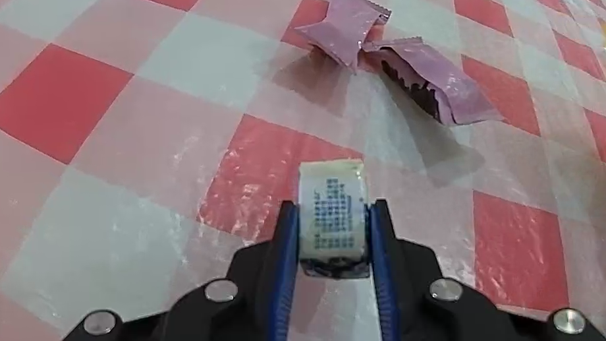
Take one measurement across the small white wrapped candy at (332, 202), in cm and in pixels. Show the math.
Real size ≈ 3.7 cm
Opposite edges: (331, 160), (334, 278)
Size in the image = sqrt((334 - 331)^2 + (278 - 160)^2) = 118 px
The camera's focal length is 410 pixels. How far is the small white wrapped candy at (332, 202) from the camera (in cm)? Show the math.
Depth = focal length * real size / size in the image = 410 * 3.7 / 118 = 12.9 cm
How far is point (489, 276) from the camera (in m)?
0.151
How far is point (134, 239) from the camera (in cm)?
12.1
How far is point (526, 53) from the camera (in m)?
0.295
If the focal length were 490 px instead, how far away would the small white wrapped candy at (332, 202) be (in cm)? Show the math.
Depth = focal length * real size / size in the image = 490 * 3.7 / 118 = 15.4 cm
